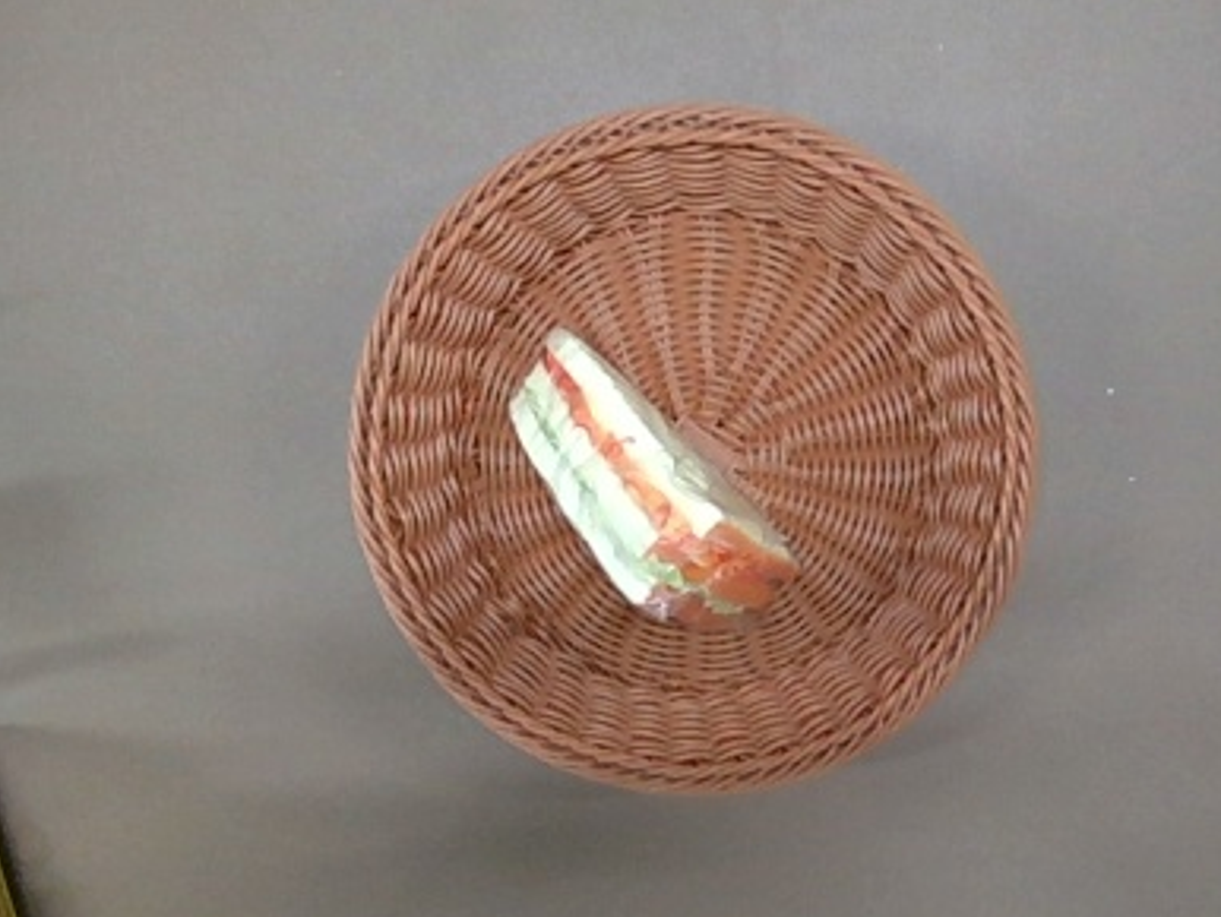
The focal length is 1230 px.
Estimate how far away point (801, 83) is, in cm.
54.5
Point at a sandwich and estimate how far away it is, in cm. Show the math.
Pixel: (650, 479)
Endpoints: (585, 542), (683, 443)
Span in the image = √((683 − 585)² + (542 − 443)²) = 139 px
Actual span ≈ 5.7 cm
Depth = focal length × actual span ÷ span in the image = 1230 × 5.7 ÷ 139 = 50.4 cm
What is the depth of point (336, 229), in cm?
55.8
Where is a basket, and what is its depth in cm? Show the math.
Pixel: (466, 577)
Endpoints: (349, 450), (1035, 450)
Span in the image = 1035 − 349 = 686 px
Actual span ≈ 29.2 cm
Depth = focal length × actual span ÷ span in the image = 1230 × 29.2 ÷ 686 = 52.4 cm
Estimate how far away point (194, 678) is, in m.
0.601
